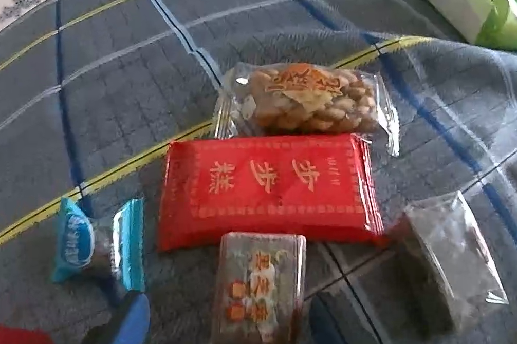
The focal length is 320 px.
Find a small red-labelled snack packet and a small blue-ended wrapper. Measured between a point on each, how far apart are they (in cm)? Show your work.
Small red-labelled snack packet: pixel (309, 187), depth: about 13.8 cm
Small blue-ended wrapper: pixel (75, 230), depth: about 13.2 cm
Offset in the image plane: about 10.8 cm
Depth offset = 13.8 - 13.2 = 0.6 cm
Distance = sqrt(offset in the image plane^2 + depth offset^2) = sqrt(10.8^2 + 0.6^2) = 10.8 cm
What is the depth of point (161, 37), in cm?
21.6
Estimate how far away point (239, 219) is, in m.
0.14
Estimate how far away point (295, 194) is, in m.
0.14
